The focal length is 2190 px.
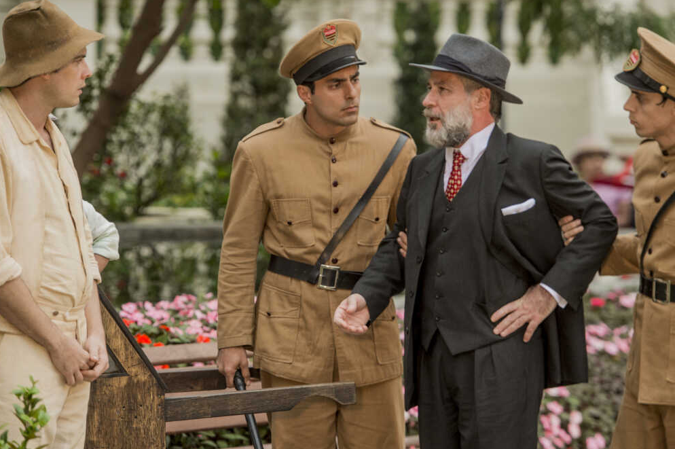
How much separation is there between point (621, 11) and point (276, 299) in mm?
8542

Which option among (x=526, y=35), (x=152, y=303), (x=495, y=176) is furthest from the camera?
(x=526, y=35)

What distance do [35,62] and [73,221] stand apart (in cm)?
47

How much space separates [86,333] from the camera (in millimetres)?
6216

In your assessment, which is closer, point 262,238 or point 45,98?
point 45,98

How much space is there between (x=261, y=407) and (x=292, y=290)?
1423 millimetres

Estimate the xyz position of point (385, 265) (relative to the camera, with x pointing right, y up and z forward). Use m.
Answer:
(0.17, -0.14, 7.60)

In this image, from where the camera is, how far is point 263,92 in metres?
23.7

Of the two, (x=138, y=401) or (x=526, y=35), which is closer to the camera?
(x=138, y=401)

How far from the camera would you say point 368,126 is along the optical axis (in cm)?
822

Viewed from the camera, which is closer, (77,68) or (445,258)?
(77,68)

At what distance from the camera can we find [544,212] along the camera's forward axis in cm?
729

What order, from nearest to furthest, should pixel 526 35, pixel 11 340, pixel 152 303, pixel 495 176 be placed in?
pixel 11 340 → pixel 495 176 → pixel 152 303 → pixel 526 35

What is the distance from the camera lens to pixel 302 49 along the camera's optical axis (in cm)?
784

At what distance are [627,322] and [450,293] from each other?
7.68 metres

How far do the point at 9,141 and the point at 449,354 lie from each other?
6.62 ft

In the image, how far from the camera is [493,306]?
23.7 feet

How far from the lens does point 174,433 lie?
9.47 meters

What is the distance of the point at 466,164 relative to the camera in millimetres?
7472

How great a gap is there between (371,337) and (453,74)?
1.05 metres

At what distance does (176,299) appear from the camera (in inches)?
474

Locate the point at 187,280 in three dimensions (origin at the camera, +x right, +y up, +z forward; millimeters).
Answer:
(-991, -367, 14466)

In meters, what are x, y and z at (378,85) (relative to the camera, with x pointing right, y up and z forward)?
(0.47, 1.58, 24.87)
